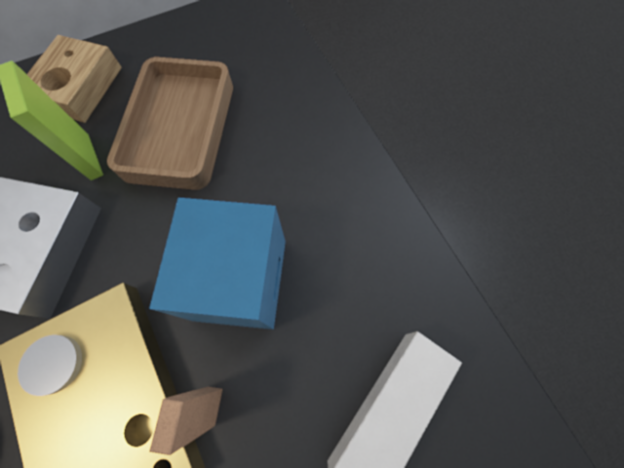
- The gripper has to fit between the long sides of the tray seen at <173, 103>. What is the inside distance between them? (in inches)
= 3.2
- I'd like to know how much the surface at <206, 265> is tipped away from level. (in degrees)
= 0
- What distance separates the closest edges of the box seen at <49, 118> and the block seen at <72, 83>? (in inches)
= 0.7
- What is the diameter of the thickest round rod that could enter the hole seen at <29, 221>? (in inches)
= 0.7
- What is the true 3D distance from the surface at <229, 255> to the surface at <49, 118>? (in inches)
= 8.1
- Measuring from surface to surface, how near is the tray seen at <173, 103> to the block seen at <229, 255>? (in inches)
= 2.0
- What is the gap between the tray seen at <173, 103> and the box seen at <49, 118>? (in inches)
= 0.7
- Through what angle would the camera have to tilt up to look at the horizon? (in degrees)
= 70
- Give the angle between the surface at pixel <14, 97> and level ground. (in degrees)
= 0
